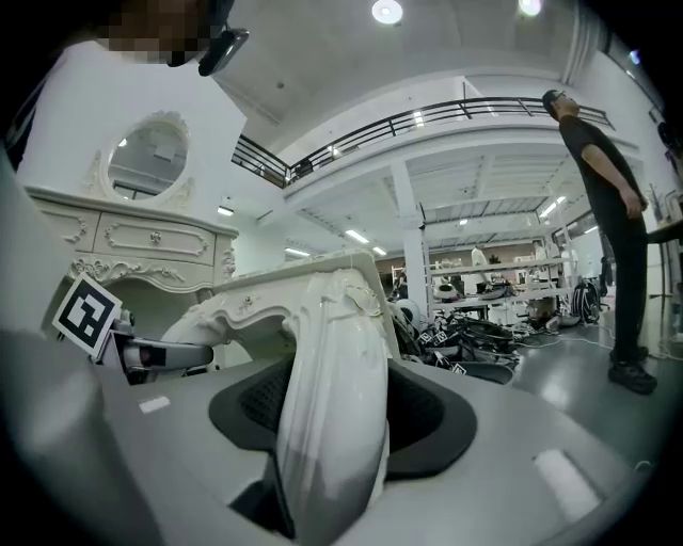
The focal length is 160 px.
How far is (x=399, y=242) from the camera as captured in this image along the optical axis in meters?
5.465

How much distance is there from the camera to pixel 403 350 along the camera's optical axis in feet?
3.013

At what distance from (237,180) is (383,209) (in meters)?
3.193

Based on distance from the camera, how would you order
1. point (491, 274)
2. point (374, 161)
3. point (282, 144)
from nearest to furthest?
point (491, 274), point (374, 161), point (282, 144)

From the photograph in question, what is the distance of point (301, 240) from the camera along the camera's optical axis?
5.402 meters

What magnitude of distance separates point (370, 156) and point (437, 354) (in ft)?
9.031

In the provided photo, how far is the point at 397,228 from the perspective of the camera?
463.6 centimetres

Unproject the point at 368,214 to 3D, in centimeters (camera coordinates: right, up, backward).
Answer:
(68.8, 161.1, -393.8)

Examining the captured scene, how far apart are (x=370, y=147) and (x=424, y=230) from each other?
1.597m

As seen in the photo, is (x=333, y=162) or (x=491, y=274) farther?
(x=333, y=162)

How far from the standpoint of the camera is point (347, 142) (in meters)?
2.661

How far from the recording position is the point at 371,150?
211.9cm

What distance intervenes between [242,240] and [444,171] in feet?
14.895

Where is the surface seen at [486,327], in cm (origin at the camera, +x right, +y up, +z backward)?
(129.4, -45.1, -112.6)

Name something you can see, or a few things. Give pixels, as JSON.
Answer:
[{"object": "person", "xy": [603, 214]}]

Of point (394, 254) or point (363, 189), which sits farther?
point (394, 254)

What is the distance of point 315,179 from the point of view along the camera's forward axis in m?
2.708

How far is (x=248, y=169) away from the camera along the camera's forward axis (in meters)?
2.497
